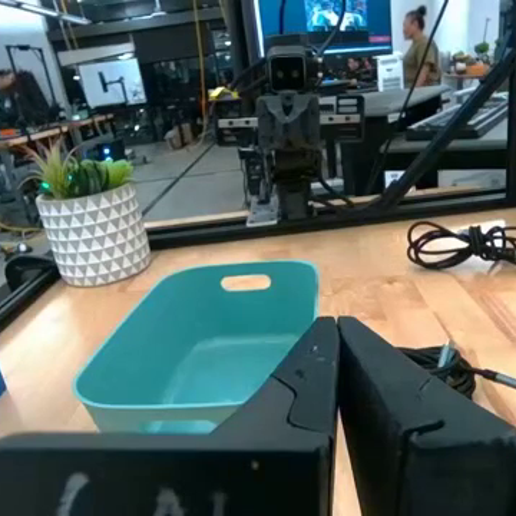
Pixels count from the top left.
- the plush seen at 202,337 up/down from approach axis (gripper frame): Not visible.
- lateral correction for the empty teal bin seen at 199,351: Left.
